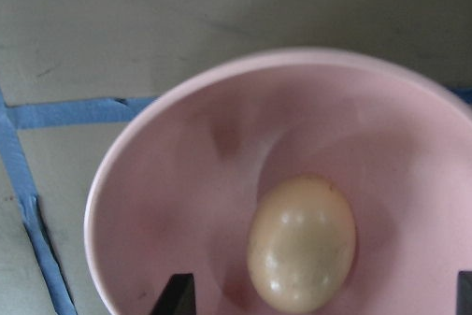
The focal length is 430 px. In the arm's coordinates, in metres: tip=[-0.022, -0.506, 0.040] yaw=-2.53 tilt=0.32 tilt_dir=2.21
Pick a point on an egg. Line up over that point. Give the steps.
Egg: at (300, 243)
Where the gripper would land: (322, 275)
Offset right in the picture ≈ -0.008 m
Offset up in the picture ≈ 0.013 m
Picture right, in the arm's axes = (cos(yaw), sin(yaw)) = (cos(-2.53), sin(-2.53)) = (-0.819, -0.574)
Picture up, in the arm's axes = (-sin(yaw), cos(yaw)) = (0.574, -0.819)
Move = offset right * picture right + offset up * picture up = -0.008 * (-0.819, -0.574) + 0.013 * (0.574, -0.819) = (0.014, -0.006) m
Target = tip + move = (-0.022, -0.506) + (0.014, -0.006) = (-0.008, -0.512) m
Length of the move = sqrt(0.014^2 + (-0.006)^2) = 0.015 m
Already lined up (within 0.02 m)? 0.015 < 0.02, so yes
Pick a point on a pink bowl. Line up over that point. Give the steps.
Pink bowl: at (408, 163)
Where the gripper would land: (322, 275)
Offset right in the picture ≈ 0.035 m
Offset up in the picture ≈ 0.036 m
Picture right, in the arm's axes = (cos(yaw), sin(yaw)) = (cos(-2.53), sin(-2.53)) = (-0.819, -0.574)
Picture up, in the arm's axes = (-sin(yaw), cos(yaw)) = (0.574, -0.819)
Move = offset right * picture right + offset up * picture up = 0.035 * (-0.819, -0.574) + 0.036 * (0.574, -0.819) = (-0.008, -0.050) m
Target = tip + move = (-0.022, -0.506) + (-0.008, -0.050) = (-0.030, -0.556) m
Length of the move = sqrt((-0.008)^2 + (-0.050)^2) = 0.051 m
Already lined up (within 0.02 m)? 0.051 >= 0.02, so no
